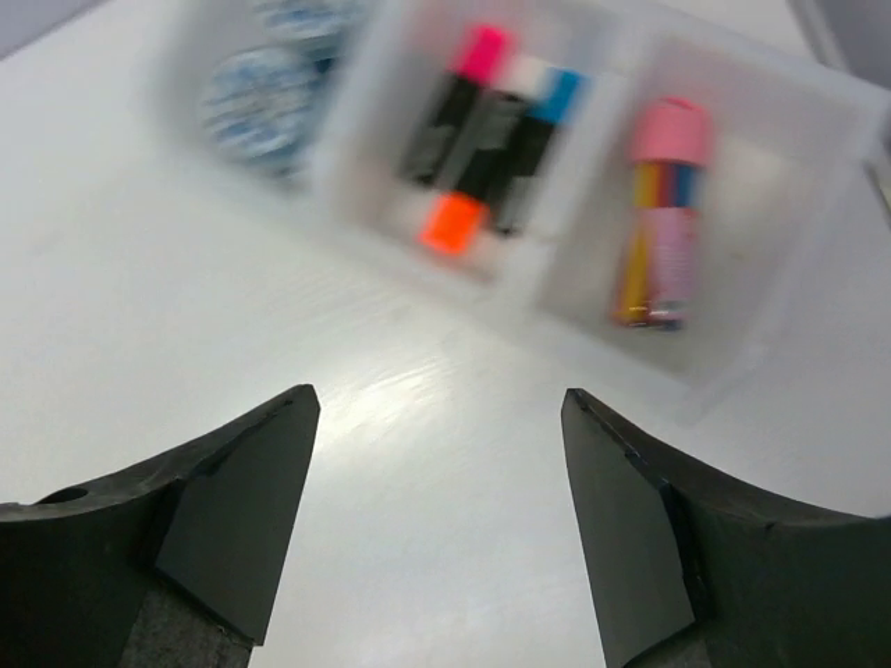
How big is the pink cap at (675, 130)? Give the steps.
Actual span ≈ 4.1 cm
Opposite edges: (636, 128), (711, 133)
Apparent span = sqrt((711 - 636)^2 + (133 - 128)^2) = 75 px
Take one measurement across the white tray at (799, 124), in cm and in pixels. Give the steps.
Actual span ≈ 24.8 cm
Opposite edges: (352, 60), (809, 267)
Apparent span = sqrt((809 - 352)^2 + (267 - 60)^2) = 502 px
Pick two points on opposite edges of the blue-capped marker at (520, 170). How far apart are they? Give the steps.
Actual span ≈ 10.6 cm
Opposite edges: (495, 229), (565, 70)
Apparent span = sqrt((565 - 495)^2 + (229 - 70)^2) = 174 px
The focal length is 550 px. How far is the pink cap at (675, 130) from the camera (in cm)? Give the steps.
Distance from the camera = focal length * actual span / apparent span = 550 * 4.1 / 75 = 30.1 cm
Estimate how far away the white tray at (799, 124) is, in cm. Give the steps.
Distance from the camera = focal length * actual span / apparent span = 550 * 24.8 / 502 = 27.2 cm
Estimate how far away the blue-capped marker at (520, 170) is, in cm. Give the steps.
Distance from the camera = focal length * actual span / apparent span = 550 * 10.6 / 174 = 33.5 cm
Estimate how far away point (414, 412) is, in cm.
35.8
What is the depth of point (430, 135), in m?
0.343
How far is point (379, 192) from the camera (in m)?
0.351
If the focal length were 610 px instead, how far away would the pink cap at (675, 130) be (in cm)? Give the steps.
Distance from the camera = focal length * actual span / apparent span = 610 * 4.1 / 75 = 33.3 cm
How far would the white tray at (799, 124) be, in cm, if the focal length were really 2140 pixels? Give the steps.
Distance from the camera = focal length * actual span / apparent span = 2140 * 24.8 / 502 = 105.7 cm
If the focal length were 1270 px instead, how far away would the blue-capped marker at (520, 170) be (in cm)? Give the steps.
Distance from the camera = focal length * actual span / apparent span = 1270 * 10.6 / 174 = 77.4 cm
